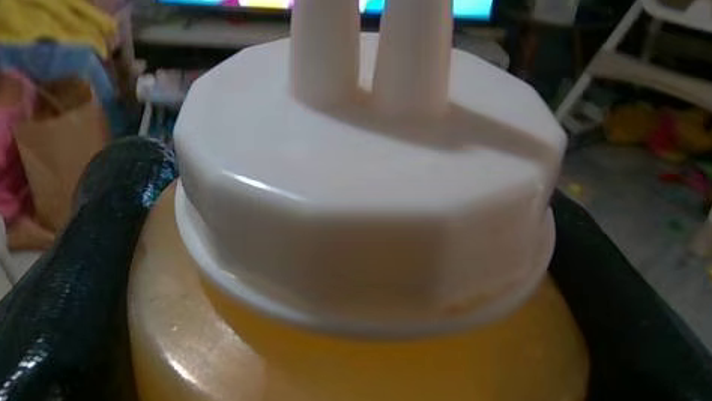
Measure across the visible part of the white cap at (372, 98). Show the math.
Real size ~ 4.0 cm
Edge pixels: (188, 98), (538, 98)
Size in pixels = 538 - 188 = 350 px
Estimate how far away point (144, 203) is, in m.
0.069
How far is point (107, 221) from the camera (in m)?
0.066
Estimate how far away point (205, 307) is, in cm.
5.8
